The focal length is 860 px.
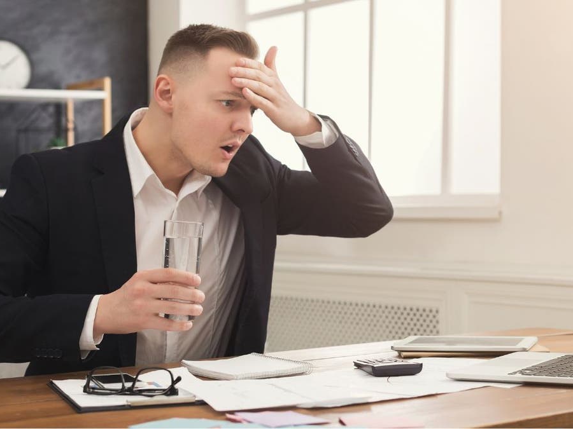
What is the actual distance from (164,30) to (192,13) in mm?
228

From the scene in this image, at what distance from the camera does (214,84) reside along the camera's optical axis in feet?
6.27

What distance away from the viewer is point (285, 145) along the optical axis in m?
4.43

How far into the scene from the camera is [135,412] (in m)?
1.24

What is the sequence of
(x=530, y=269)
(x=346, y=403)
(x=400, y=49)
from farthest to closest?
1. (x=400, y=49)
2. (x=530, y=269)
3. (x=346, y=403)

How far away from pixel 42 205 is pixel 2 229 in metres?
0.11

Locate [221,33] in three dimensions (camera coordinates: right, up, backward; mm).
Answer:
(-151, 421, -1984)

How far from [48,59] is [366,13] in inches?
67.8

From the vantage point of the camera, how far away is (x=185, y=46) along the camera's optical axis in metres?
1.99

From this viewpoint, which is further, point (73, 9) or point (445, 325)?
point (73, 9)

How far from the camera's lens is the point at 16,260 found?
1.70 metres

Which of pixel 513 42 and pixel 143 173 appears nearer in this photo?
pixel 143 173

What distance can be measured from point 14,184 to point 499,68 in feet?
7.19

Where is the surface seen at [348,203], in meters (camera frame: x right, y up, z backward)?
(0.16, 0.03, -2.22)

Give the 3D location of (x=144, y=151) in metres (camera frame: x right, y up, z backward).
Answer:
(-0.34, 0.15, -2.04)

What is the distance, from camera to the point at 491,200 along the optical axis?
11.3 ft

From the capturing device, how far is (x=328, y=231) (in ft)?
7.65

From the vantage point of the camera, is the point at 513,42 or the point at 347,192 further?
the point at 513,42

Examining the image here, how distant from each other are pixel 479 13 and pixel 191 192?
1959mm

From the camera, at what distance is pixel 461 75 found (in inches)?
140

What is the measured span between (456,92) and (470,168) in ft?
1.06

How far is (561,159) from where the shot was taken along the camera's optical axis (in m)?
3.01

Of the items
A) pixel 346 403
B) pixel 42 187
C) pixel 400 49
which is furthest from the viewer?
pixel 400 49
